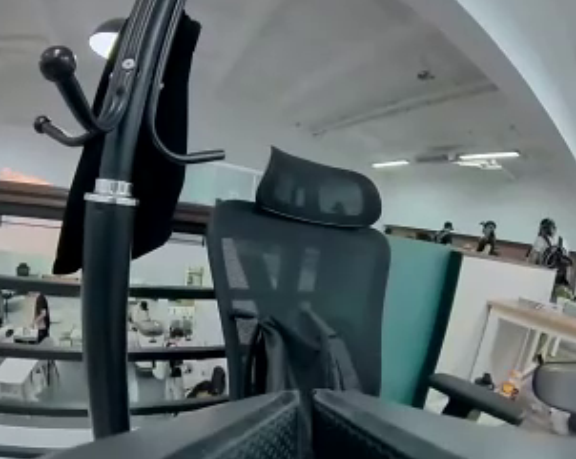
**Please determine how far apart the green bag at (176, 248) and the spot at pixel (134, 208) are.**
I don't see the green bag anywhere in the frame.

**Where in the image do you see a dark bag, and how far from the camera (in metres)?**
(144, 143), 0.279 m

